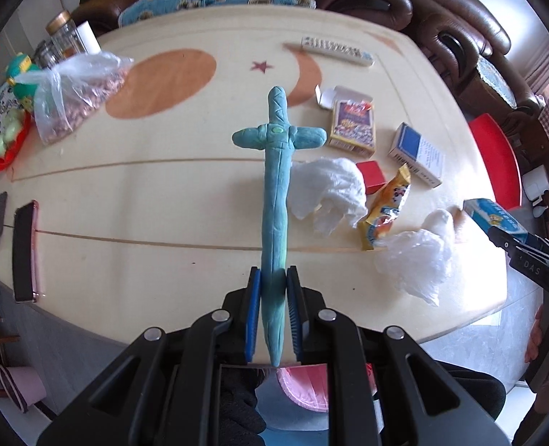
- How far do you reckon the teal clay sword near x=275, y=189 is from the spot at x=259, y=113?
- 193 millimetres
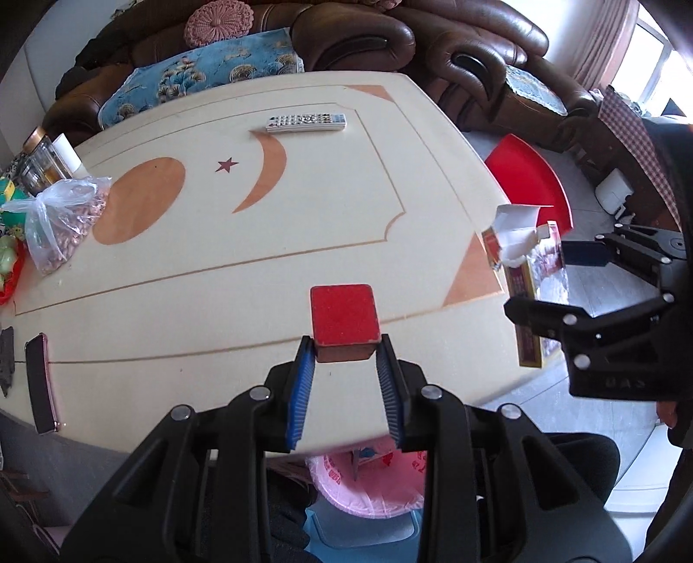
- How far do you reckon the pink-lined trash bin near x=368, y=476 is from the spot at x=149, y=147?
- 897 millimetres
